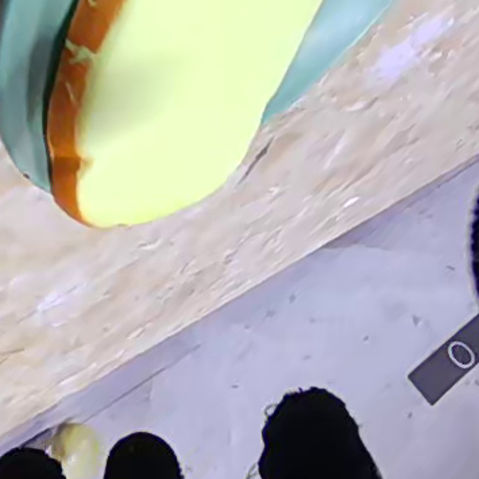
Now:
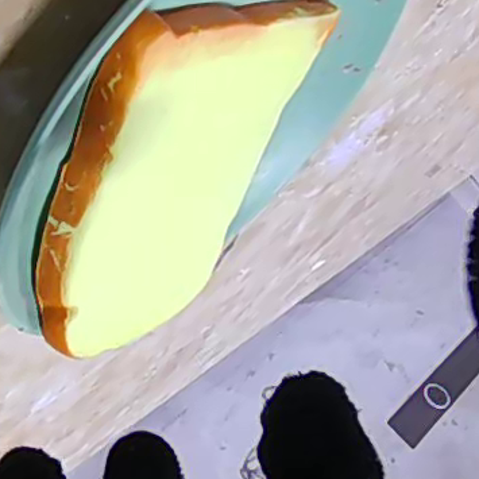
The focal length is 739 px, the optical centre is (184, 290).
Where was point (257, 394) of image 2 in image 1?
[274, 341]
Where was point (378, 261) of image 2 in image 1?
[412, 211]
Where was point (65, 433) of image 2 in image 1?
[72, 345]
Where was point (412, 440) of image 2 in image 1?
[432, 396]
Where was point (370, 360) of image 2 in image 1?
[395, 313]
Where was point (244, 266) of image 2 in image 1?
[275, 184]
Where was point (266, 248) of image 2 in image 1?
[300, 167]
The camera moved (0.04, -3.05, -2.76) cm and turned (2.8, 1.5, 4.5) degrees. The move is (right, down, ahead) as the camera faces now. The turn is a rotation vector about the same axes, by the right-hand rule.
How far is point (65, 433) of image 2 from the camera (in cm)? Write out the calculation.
In image 1: (72, 345)
Lens distortion: small
With the camera's turn undone = (72, 345) rotated by (-2.8, -1.5, -4.5) degrees = (58, 391)
Parallax in y = 391 - 433 = -42 px
Pixels from centre = 391 - 290 = 101 px
Depth = (focal length * move down - pixels from centre * move ahead) / parallax = (739 * (-3.05) - 101 * (-2.76)) / (-42) = (-2253.95 - (-278.76)) / (-42) = -1975.19 / (-42) = 47.0 cm
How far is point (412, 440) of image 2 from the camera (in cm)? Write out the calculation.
In image 1: (432, 396)
Lens distortion: small
With the camera's turn undone = (432, 396) rotated by (-2.8, -1.5, -4.5) degrees = (421, 413)
Parallax in y = 413 - 440 = -27 px
Pixels from centre = 413 - 290 = 123 px
Depth = (focal length * move down - pixels from centre * move ahead) / parallax = (739 * (-3.05) - 123 * (-2.76)) / (-27) = (-2253.95 - (-339.48)) / (-27) = -1914.47 / (-27) = 70.9 cm
